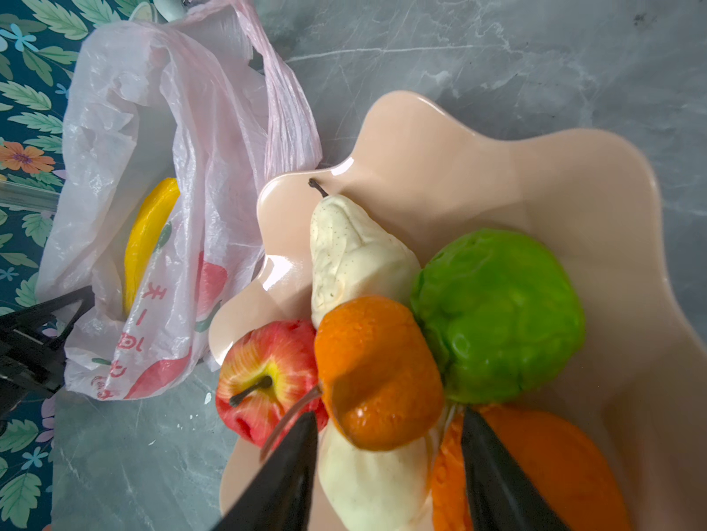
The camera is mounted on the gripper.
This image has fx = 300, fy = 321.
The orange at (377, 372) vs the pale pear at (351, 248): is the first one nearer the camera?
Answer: Yes
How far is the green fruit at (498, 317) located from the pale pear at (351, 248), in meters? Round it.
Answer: Around 0.07 m
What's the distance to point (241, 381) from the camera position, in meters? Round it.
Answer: Around 0.16 m
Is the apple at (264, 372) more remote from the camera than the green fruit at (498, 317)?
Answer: Yes
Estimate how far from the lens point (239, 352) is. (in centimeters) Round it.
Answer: Around 16 cm
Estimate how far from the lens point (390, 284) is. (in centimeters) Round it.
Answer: Around 13 cm
